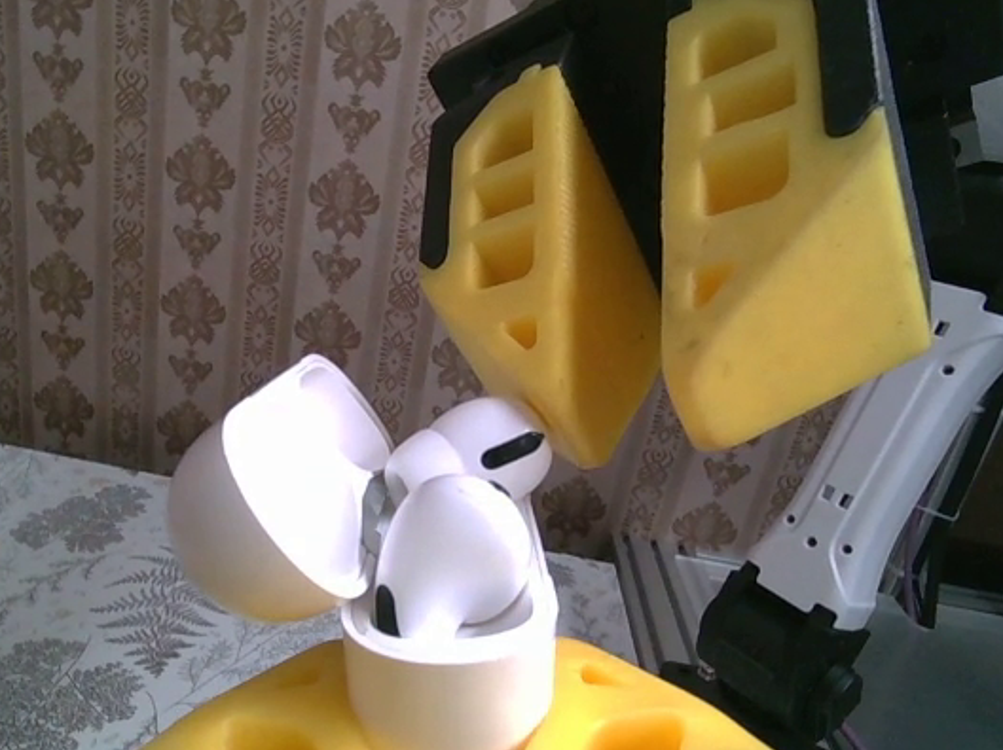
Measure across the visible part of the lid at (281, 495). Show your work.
Physical size ≈ 2.0 cm
Edges: (226, 415), (350, 597)
Size in pixels = sqrt((350 - 226)^2 + (597 - 415)^2) = 220 px
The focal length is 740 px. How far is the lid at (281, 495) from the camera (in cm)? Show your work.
Depth = focal length * physical size / size in pixels = 740 * 2.0 / 220 = 6.7 cm
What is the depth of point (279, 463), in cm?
7.0
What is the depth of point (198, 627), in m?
0.55
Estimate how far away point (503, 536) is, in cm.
7.0
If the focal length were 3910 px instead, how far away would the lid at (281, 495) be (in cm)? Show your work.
Depth = focal length * physical size / size in pixels = 3910 * 2.0 / 220 = 35.5 cm
